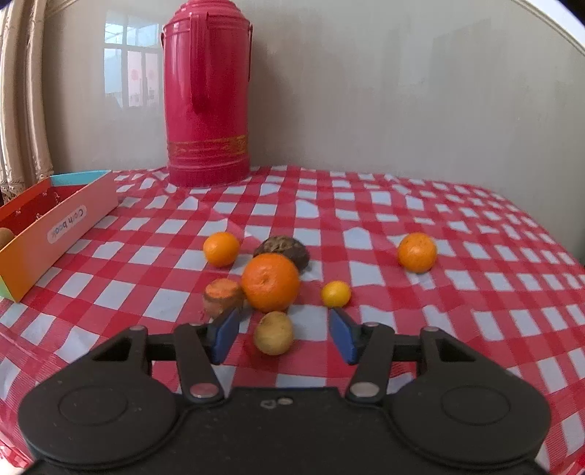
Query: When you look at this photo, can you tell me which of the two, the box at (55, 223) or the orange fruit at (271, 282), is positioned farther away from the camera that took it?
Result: the box
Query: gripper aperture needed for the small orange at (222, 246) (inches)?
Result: 1.3 in
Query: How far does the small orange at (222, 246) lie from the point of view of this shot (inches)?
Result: 9.1 in
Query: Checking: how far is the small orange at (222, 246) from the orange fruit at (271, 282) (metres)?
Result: 0.072 m
